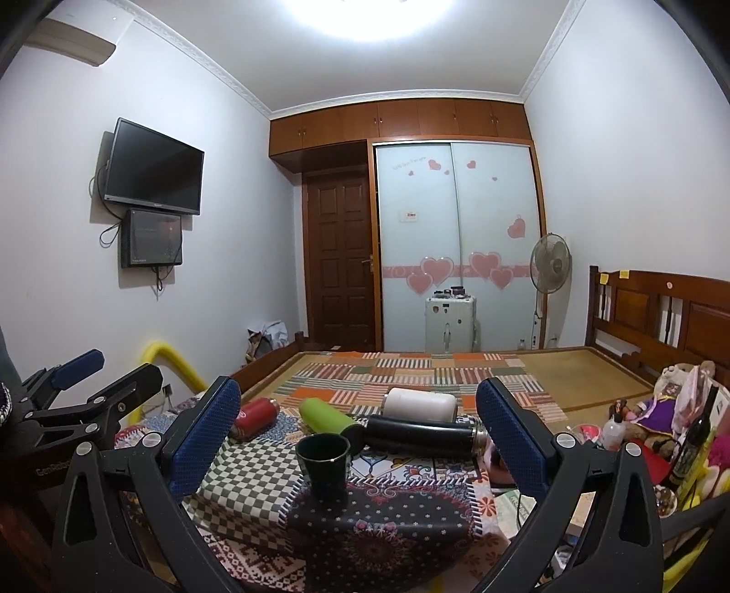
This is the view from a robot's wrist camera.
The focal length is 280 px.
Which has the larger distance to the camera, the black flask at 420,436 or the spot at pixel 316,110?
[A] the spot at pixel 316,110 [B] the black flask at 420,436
[A] the spot at pixel 316,110
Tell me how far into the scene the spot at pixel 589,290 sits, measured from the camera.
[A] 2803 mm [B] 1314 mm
[B] 1314 mm
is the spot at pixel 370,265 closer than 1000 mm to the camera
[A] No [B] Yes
[A] No
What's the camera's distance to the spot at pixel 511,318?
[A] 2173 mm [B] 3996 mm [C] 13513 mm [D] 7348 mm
[A] 2173 mm
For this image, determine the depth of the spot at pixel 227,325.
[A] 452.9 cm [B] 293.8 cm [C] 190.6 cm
[C] 190.6 cm
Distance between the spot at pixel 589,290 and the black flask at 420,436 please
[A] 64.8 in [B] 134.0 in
[A] 64.8 in
